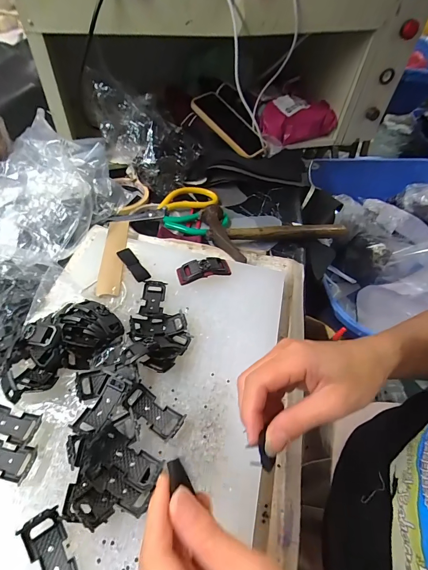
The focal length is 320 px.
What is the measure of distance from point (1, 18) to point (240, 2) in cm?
75.0

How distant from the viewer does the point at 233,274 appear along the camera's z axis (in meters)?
0.408

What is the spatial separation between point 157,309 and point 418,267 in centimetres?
68.2

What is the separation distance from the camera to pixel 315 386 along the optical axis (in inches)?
9.08

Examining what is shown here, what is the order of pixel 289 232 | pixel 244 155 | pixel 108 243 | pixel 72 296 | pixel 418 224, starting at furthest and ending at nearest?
1. pixel 418 224
2. pixel 244 155
3. pixel 289 232
4. pixel 108 243
5. pixel 72 296

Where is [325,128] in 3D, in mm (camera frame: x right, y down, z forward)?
(243, -340, 696)

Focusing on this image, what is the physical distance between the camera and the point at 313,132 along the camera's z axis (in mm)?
692

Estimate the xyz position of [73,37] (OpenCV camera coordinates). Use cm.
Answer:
(-19.4, -34.2, 44.3)

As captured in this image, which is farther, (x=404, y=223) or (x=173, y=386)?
(x=404, y=223)

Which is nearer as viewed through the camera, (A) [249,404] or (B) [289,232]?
(A) [249,404]

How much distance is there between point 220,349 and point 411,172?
2.822 ft

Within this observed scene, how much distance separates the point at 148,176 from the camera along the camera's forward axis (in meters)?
0.554

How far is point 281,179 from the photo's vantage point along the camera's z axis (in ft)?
1.975

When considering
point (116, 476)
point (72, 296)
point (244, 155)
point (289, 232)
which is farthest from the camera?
point (244, 155)

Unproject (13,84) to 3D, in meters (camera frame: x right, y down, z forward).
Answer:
(-0.421, -0.420, 0.670)

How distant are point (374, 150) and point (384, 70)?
171.2cm

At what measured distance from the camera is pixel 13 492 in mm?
248

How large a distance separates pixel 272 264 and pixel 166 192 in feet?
0.785

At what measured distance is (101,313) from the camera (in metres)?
0.326

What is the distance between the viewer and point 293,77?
756 mm

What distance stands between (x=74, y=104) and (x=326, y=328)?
0.565 meters

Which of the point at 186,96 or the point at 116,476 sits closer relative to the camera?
the point at 116,476

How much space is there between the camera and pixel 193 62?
0.606 meters
